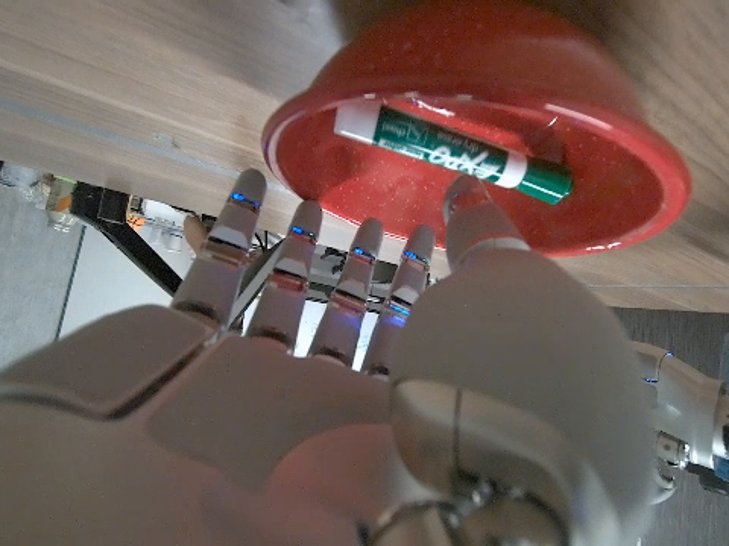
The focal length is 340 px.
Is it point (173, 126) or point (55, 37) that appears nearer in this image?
point (55, 37)

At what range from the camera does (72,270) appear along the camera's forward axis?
194.9cm

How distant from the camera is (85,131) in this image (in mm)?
315

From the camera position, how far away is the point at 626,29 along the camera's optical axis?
0.11 metres

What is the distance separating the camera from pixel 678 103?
0.436 feet

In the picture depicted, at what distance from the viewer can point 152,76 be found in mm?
204

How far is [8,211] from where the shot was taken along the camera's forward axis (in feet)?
4.32

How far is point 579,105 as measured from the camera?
0.07m

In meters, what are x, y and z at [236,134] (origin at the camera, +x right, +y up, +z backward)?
(-0.092, 0.094, -0.256)

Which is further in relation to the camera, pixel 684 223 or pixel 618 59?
pixel 684 223

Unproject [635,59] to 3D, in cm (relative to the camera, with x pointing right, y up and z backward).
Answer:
(10.0, 7.3, -11.8)

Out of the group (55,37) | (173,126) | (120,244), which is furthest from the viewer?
(120,244)

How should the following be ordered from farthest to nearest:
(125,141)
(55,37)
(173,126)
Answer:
(125,141), (173,126), (55,37)

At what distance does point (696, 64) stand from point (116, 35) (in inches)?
9.89

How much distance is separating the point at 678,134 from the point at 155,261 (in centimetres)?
95.7

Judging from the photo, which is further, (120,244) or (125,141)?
(120,244)

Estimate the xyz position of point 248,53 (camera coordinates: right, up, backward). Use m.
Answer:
(-0.054, 0.096, -0.167)

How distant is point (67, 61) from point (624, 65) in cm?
28.6

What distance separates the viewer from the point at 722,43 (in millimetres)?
105

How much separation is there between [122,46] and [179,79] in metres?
0.03

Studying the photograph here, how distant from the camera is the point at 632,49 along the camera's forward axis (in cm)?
11.5

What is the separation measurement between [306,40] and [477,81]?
10.4 cm

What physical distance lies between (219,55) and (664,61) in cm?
19.0
